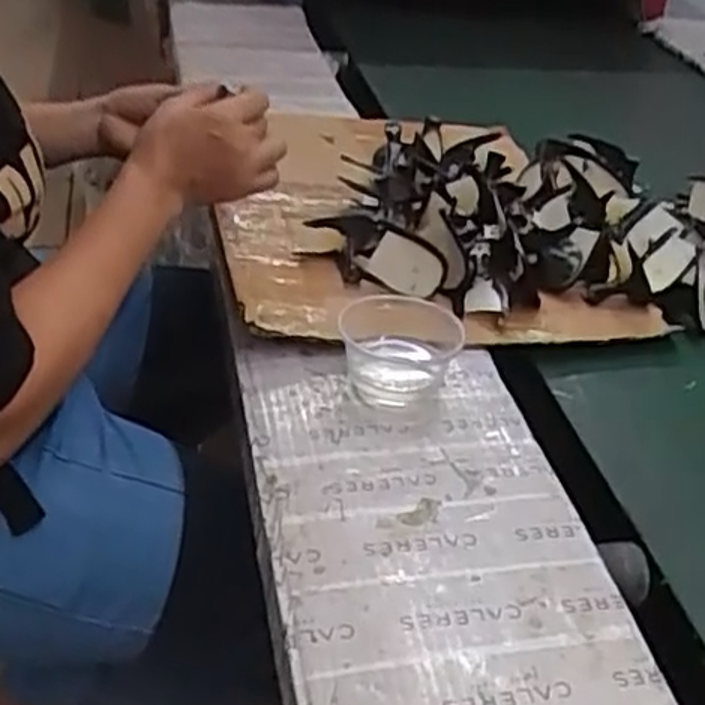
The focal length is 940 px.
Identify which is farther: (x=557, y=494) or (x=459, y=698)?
(x=557, y=494)

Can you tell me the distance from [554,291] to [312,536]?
14.69 inches

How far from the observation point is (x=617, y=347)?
775mm

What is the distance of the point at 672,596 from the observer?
580 millimetres

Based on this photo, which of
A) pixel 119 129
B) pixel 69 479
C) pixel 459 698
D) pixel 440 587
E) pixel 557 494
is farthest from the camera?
pixel 119 129

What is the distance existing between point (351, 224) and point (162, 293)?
13.48 inches

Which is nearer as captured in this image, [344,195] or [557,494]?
[557,494]

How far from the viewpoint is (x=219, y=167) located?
0.75m

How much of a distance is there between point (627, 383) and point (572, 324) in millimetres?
69

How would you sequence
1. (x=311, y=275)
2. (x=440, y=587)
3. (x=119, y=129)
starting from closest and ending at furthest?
(x=440, y=587), (x=311, y=275), (x=119, y=129)

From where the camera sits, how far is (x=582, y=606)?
53.7 centimetres

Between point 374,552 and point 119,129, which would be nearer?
point 374,552

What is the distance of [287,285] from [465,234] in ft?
0.54

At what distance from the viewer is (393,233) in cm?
78.2

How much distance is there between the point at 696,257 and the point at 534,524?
0.36 m

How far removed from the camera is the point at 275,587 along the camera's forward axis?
0.55 m

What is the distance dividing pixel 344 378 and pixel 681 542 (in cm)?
26.0

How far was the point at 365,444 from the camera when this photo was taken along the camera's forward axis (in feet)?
2.09

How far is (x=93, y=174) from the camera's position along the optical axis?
251.2 cm

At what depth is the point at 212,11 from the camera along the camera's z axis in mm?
1463

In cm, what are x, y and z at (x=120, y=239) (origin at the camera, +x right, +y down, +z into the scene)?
(-17.5, -8.6, 72.3)

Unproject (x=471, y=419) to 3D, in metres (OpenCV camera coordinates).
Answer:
(0.085, 0.047, 0.667)

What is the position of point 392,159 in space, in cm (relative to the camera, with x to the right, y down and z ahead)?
(3.8, -18.3, 89.4)
